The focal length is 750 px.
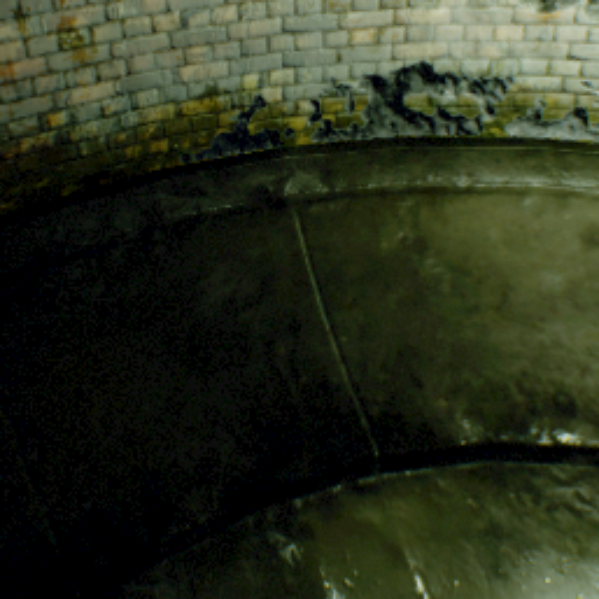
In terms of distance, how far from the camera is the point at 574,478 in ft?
10.7

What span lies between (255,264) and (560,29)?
193cm

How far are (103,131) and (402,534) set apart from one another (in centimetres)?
217

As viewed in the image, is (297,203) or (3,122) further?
(297,203)

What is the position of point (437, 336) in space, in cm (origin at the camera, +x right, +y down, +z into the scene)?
(63, 14, 363)

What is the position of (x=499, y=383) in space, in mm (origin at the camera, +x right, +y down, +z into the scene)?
(866, 329, 3461)

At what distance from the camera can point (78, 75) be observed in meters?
3.24

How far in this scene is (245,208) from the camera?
154 inches

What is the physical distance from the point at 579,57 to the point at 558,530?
2.20m

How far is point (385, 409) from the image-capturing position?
3.35 m

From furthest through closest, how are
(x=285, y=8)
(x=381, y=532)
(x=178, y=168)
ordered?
(x=178, y=168)
(x=285, y=8)
(x=381, y=532)

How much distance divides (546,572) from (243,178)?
216 cm

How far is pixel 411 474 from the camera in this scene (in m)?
3.27

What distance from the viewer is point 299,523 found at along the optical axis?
10.1 ft

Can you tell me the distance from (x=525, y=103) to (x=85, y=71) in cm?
227

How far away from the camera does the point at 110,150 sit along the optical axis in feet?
11.7

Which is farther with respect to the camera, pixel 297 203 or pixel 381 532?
pixel 297 203

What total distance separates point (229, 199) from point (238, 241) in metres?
0.26

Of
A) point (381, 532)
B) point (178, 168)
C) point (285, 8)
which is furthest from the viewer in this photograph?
point (178, 168)

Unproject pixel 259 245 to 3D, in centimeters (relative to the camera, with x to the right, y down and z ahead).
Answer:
(-21, -30, 382)

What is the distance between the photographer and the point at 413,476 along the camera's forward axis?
10.7 feet

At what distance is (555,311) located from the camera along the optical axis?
3.74m

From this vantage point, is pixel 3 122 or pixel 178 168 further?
pixel 178 168
